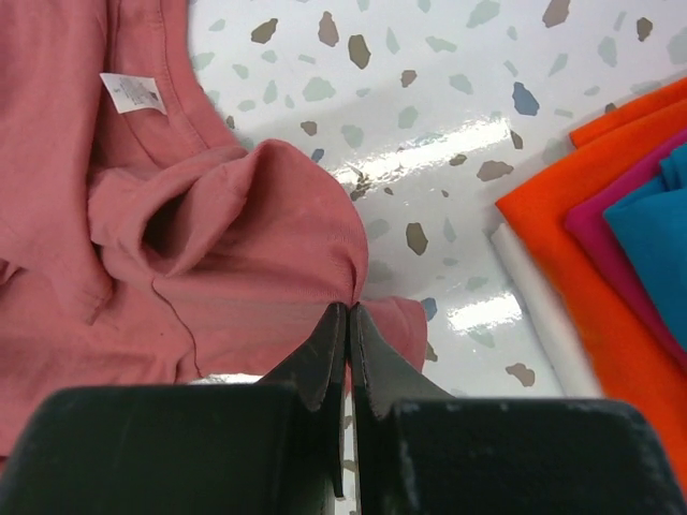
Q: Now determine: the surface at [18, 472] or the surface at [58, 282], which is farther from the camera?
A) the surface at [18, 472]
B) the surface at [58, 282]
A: B) the surface at [58, 282]
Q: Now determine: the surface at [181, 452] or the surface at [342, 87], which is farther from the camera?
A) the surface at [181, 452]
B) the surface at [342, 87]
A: B) the surface at [342, 87]
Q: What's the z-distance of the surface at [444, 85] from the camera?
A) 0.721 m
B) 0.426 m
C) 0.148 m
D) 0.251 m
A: D) 0.251 m
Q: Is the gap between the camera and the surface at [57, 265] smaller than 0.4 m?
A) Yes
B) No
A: A) Yes
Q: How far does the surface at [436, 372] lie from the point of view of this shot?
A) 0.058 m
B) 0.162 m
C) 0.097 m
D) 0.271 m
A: D) 0.271 m
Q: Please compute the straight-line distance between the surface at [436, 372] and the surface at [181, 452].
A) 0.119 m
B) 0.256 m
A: B) 0.256 m
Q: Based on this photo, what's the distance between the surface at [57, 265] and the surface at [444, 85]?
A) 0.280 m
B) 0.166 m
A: A) 0.280 m
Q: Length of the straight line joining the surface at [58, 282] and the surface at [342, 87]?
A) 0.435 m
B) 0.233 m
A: B) 0.233 m
